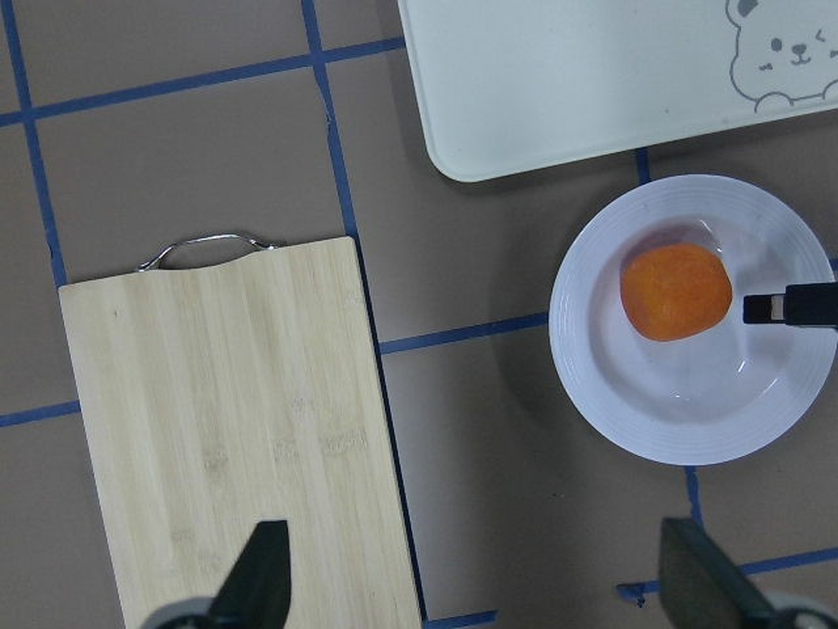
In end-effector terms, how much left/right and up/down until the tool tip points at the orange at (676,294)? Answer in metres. 0.163m to the right, 0.043m up
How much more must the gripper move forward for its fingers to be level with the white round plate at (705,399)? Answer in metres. 0.325m
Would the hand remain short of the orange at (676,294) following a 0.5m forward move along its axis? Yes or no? no
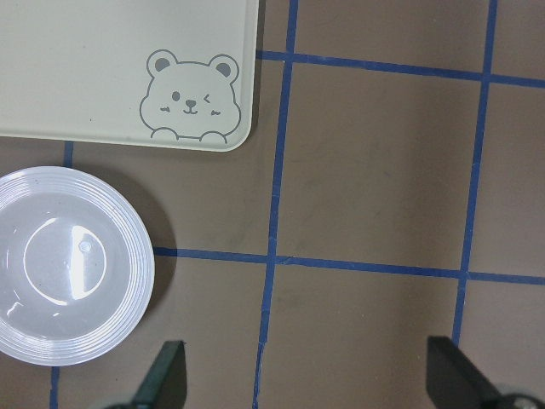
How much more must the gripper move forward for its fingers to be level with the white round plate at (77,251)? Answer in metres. 0.299m
